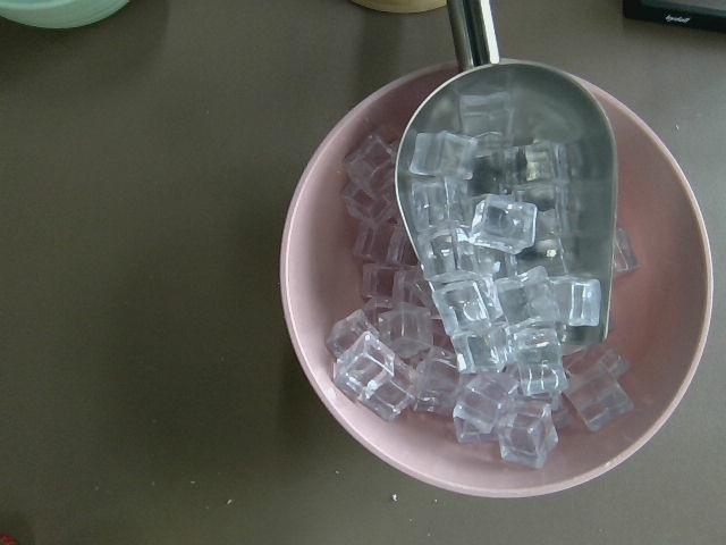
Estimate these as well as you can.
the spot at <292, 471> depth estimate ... 32 centimeters.
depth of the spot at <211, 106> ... 34 centimeters.
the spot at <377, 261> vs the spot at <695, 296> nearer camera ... The spot at <695, 296>.
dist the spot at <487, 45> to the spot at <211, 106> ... 19 centimeters.
